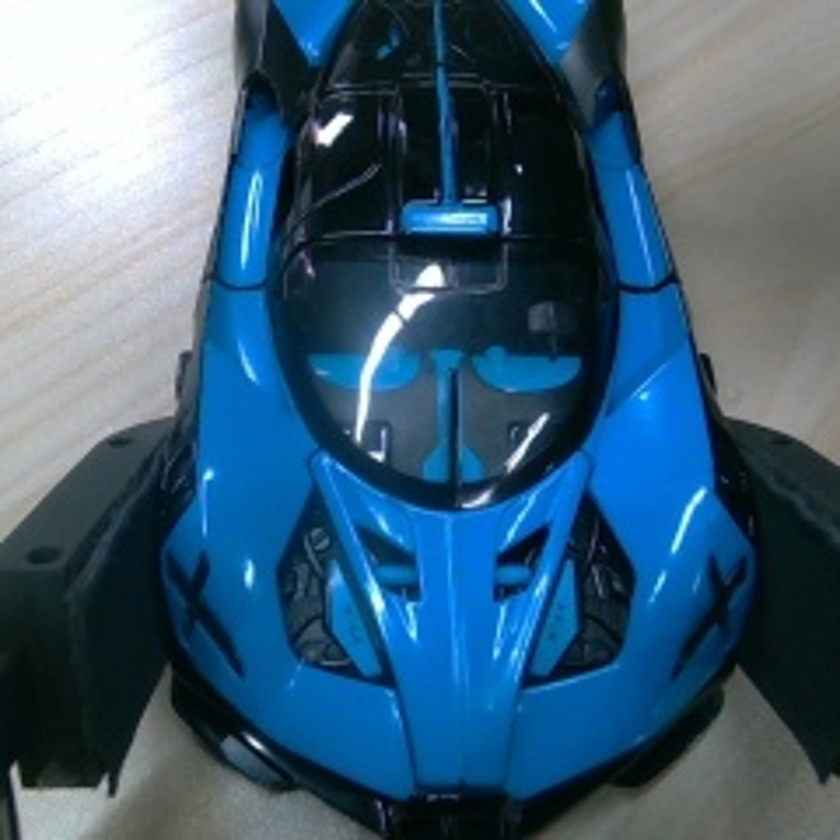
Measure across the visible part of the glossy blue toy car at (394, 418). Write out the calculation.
Real size ≈ 5.7 cm
Endpoints: (180, 418), (719, 418)
Apparent size = 719 - 180 = 539 px
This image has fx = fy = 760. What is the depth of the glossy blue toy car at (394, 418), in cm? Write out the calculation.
Depth = focal length · real size / apparent size = 760 · 5.7 / 539 = 8.0 cm
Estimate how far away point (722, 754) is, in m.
0.093
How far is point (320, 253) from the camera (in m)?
0.084
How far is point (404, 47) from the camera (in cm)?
9.7
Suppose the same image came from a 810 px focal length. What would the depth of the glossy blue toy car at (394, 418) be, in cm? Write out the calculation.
Depth = focal length · real size / apparent size = 810 · 5.7 / 539 = 8.6 cm
